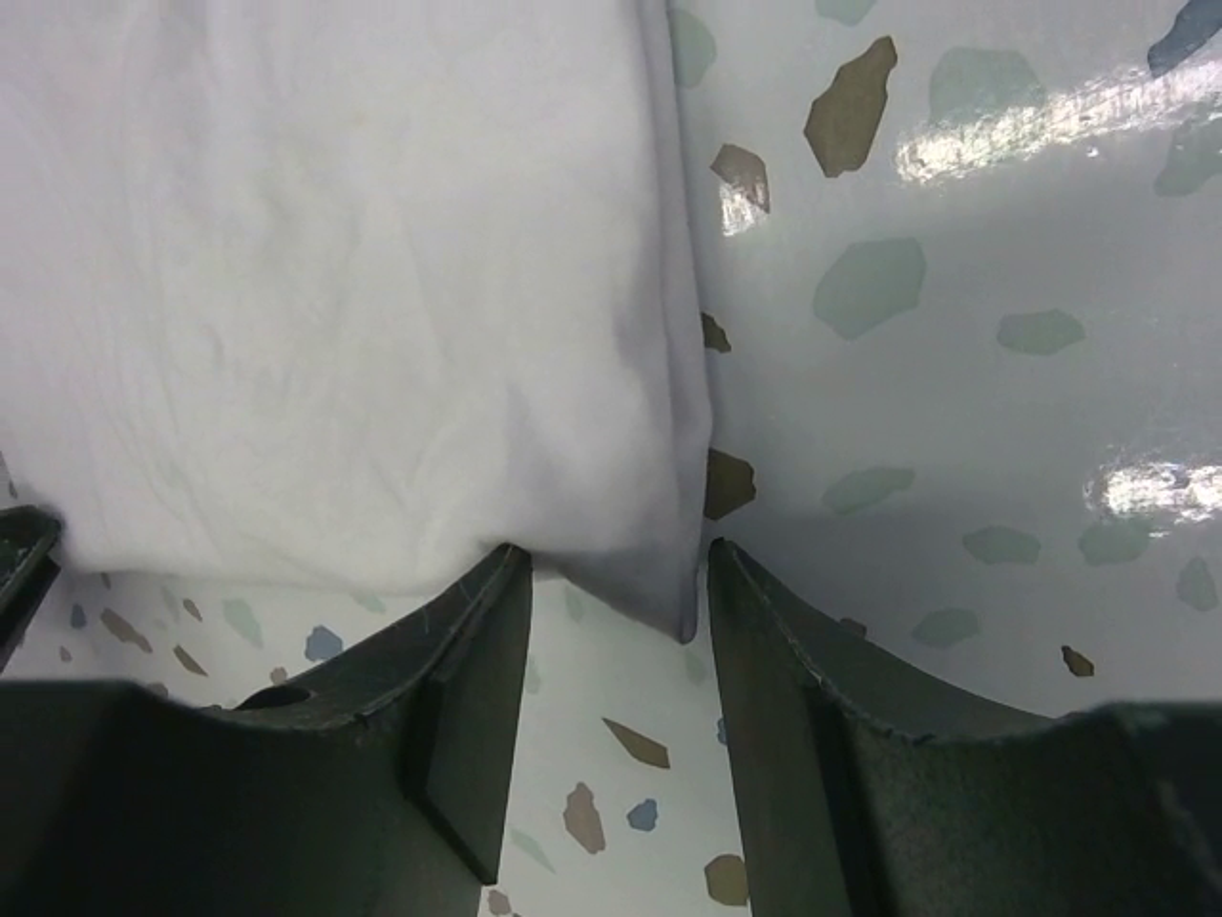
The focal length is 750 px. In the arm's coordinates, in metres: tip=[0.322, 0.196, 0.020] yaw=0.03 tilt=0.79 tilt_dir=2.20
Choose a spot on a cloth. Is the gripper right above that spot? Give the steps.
Cloth: at (350, 314)
Spot straight below the gripper: (619, 560)
Offset right in the picture ≈ -0.058 m
Offset up in the picture ≈ 0.047 m
Picture right, in the arm's axes = (cos(yaw), sin(yaw)) = (cos(0.03), sin(0.03)) = (1.000, 0.030)
Picture up, in the arm's axes = (-sin(yaw), cos(yaw)) = (-0.030, 1.000)
Move = offset right × picture right + offset up × picture up = -0.058 × (1.000, 0.030) + 0.047 × (-0.030, 1.000) = (-0.059, 0.045) m
New position = tip + move = (0.322, 0.196) + (-0.059, 0.045) = (0.263, 0.241) m
Length of the move = √((-0.059)² + 0.045²) = 0.074 m
Lined up (within 0.02 m)? 0.074 ≥ 0.02, so no
